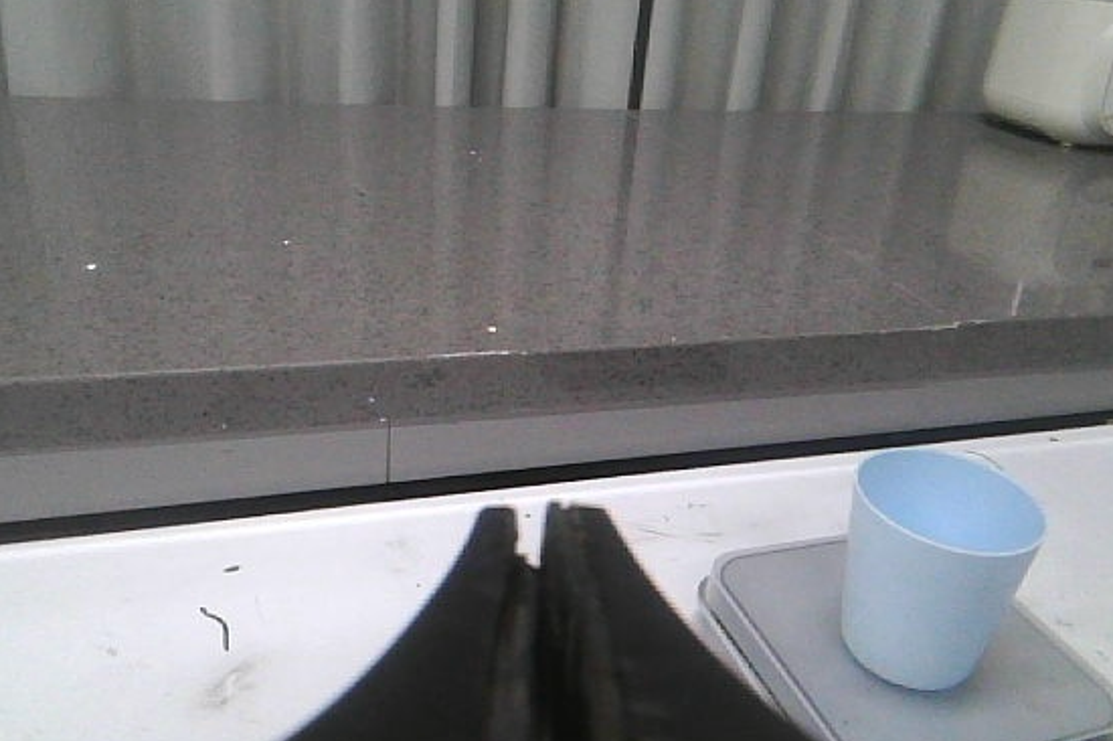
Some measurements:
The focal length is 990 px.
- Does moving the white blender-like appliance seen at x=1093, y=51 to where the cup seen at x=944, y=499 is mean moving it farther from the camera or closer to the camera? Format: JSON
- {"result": "closer"}
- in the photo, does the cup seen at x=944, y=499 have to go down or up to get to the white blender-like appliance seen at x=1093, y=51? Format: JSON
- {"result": "up"}
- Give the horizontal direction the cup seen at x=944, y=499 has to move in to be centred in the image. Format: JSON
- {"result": "left"}
